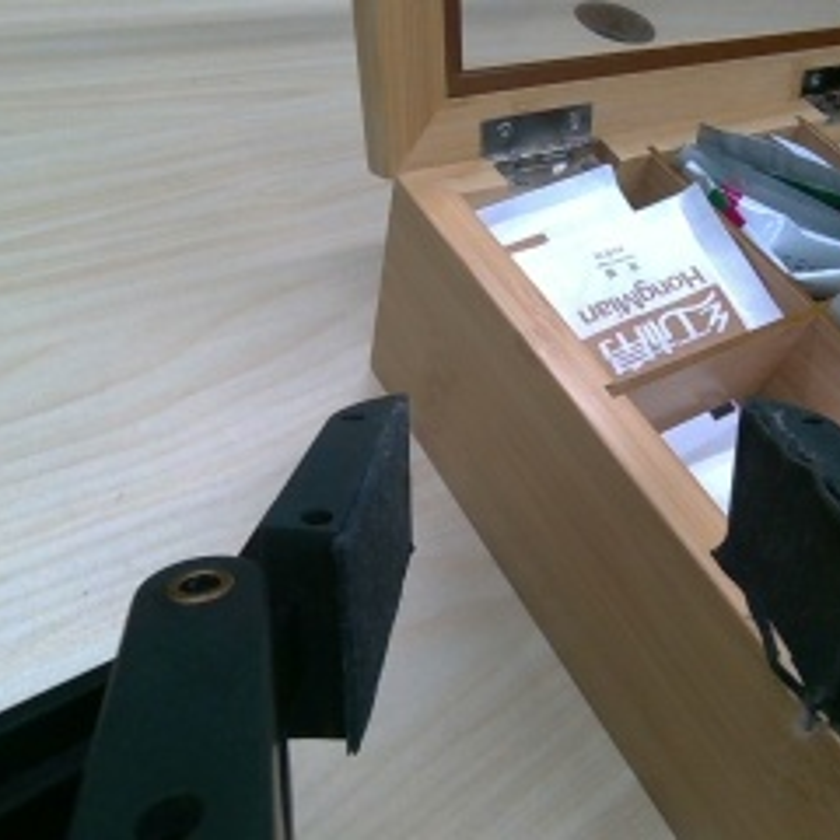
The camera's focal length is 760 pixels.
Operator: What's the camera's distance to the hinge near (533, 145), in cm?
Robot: About 21.0 cm from the camera.
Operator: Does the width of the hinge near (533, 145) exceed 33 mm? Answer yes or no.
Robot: No.
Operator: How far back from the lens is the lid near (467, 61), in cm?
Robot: The depth is 19.7 cm.
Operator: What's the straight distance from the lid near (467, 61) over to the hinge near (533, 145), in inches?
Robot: Best guess: 1.1 in.
